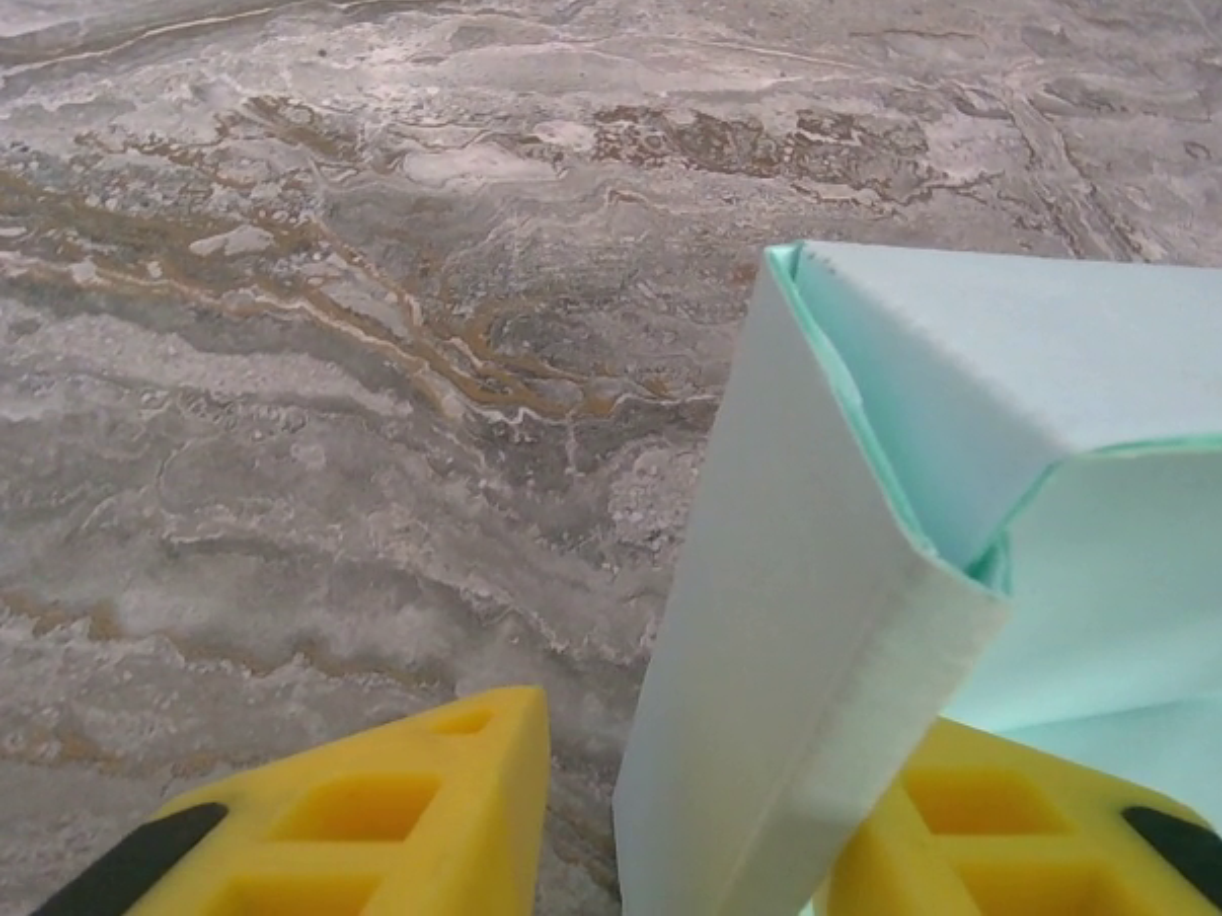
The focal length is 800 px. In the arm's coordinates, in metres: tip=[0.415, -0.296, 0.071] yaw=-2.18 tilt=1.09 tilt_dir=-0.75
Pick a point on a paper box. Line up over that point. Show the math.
Paper box: at (1054, 410)
Where the gripper would land: (669, 730)
Gap right in the image ≈ 0.009 m
Gap up in the image ≈ 0.004 m
Image right, in the arm's axes = (cos(yaw), sin(yaw)) = (cos(-2.18), sin(-2.18)) = (-0.572, -0.820)
Image up, in the arm's axes = (-sin(yaw), cos(yaw)) = (0.820, -0.572)
Move = gap right × image right + gap up × image up = 0.009 × (-0.572, -0.820) + 0.004 × (0.820, -0.572) = (-0.002, -0.010) m
Target = tip + move = (0.415, -0.296) + (-0.002, -0.010) = (0.413, -0.306) m
Length of the move = √((-0.002)² + (-0.010)²) = 0.010 m
Already lined up (within 0.02 m)? 0.010 < 0.02, so yes
